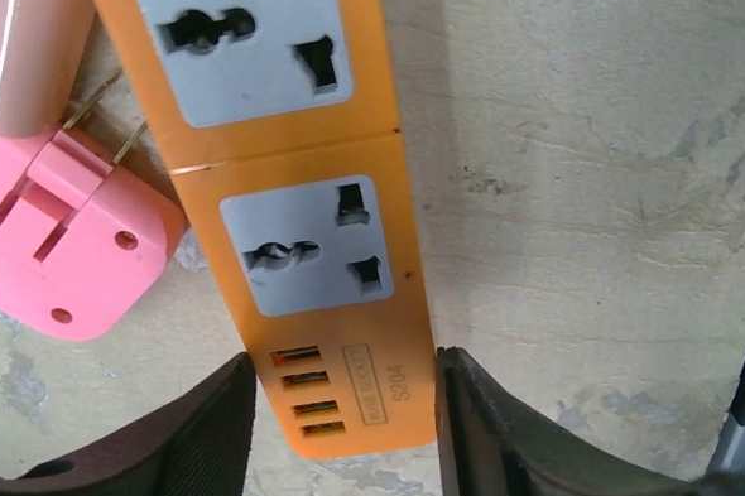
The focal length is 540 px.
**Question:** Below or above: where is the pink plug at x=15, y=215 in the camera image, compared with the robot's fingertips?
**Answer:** above

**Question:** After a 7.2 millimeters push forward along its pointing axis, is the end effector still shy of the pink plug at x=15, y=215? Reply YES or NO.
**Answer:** YES

